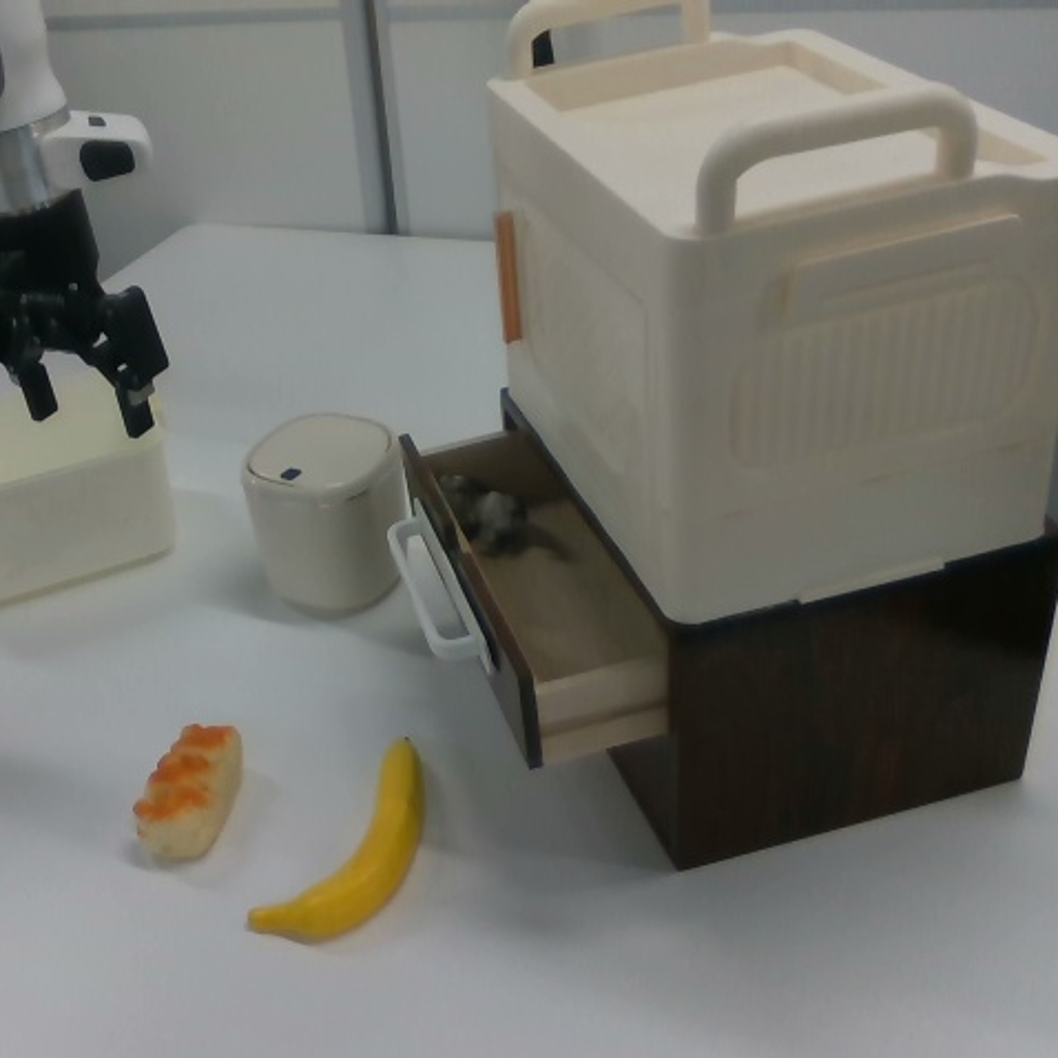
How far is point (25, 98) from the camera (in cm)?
79.7
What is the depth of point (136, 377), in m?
0.87
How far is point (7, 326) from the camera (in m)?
0.95
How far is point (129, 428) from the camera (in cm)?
91.0
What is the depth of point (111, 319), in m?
0.86
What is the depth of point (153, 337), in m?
0.88
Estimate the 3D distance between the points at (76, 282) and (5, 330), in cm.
11.6
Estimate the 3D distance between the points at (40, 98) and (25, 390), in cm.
21.9
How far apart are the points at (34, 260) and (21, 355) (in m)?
0.10
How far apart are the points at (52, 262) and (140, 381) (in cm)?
9.3
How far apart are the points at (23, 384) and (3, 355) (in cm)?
2.5
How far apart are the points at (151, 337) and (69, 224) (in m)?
0.09
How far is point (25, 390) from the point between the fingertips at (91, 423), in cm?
5.3
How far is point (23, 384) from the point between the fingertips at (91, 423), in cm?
5.6
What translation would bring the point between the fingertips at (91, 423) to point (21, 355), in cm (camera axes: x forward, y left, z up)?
-2.7, 4.3, 4.5
